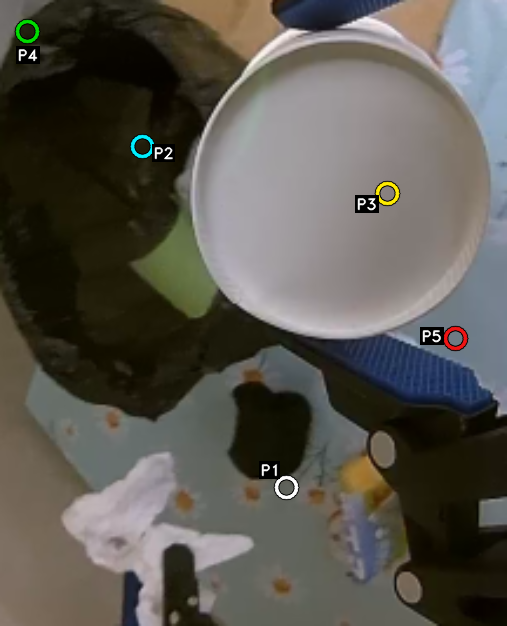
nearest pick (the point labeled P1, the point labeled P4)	the point labeled P4
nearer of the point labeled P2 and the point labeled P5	the point labeled P5
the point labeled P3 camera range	8.5 centimeters
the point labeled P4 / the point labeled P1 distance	45.6 centimeters
